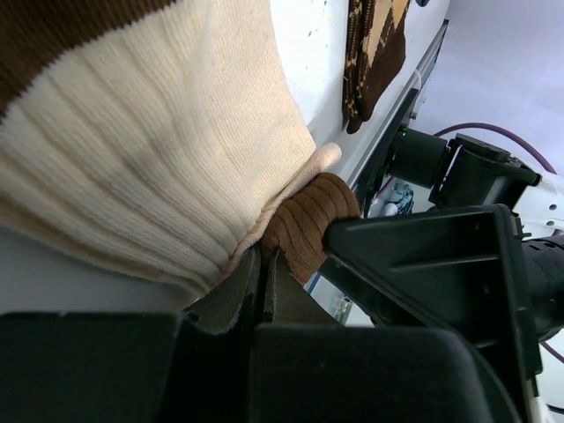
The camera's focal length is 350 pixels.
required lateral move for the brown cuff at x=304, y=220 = right
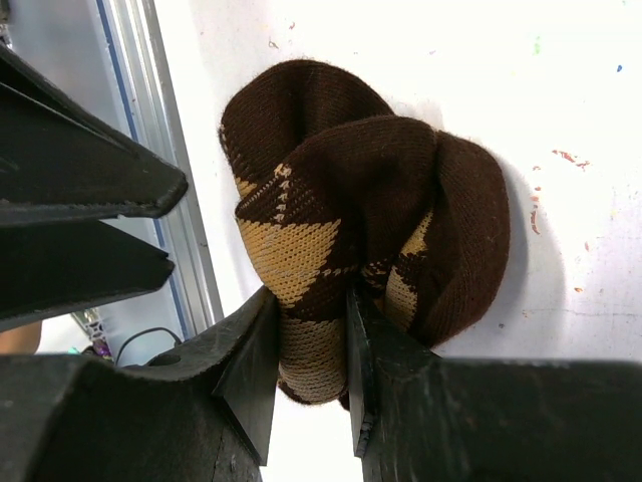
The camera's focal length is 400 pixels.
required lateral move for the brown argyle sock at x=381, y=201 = right
